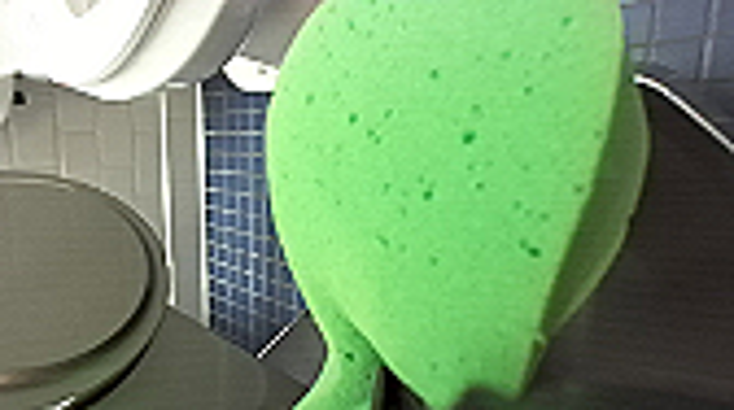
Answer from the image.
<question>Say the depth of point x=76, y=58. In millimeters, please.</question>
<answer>481 millimeters</answer>
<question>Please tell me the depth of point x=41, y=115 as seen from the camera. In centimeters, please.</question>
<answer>84.9 centimeters</answer>
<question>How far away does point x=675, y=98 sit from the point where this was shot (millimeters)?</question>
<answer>263 millimeters</answer>
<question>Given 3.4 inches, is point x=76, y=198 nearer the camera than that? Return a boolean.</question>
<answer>False</answer>
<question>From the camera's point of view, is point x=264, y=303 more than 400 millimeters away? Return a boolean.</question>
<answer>True</answer>
